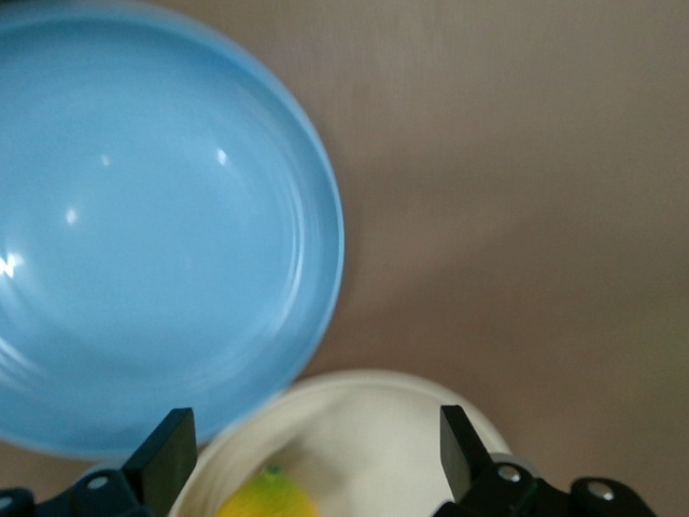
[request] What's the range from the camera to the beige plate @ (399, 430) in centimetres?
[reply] I'd estimate 23.5 centimeters.
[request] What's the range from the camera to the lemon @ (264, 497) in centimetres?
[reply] I'd estimate 20.1 centimeters.
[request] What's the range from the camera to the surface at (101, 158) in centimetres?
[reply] I'd estimate 19.1 centimeters.
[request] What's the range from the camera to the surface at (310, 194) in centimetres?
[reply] I'd estimate 20.6 centimeters.
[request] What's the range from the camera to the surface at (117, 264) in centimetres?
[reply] I'd estimate 19.9 centimeters.
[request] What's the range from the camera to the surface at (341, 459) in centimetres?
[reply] I'd estimate 23.5 centimeters.
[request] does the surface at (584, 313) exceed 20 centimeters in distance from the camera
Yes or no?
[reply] yes
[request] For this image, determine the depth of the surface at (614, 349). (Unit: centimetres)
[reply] 26.4 centimeters, roughly.
